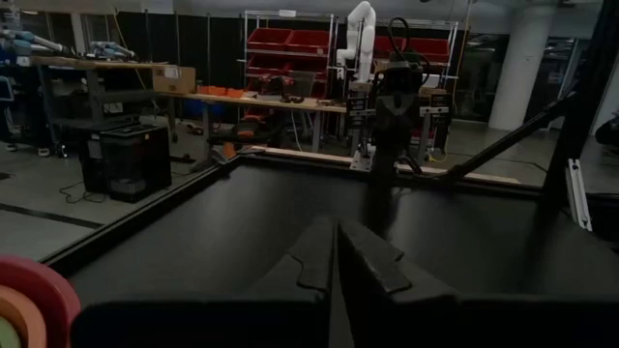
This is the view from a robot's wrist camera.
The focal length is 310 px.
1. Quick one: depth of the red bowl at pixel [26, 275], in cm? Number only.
21.6
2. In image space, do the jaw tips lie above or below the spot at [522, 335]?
above
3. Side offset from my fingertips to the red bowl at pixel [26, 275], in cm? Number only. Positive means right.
-20.9
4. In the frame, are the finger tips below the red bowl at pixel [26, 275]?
no
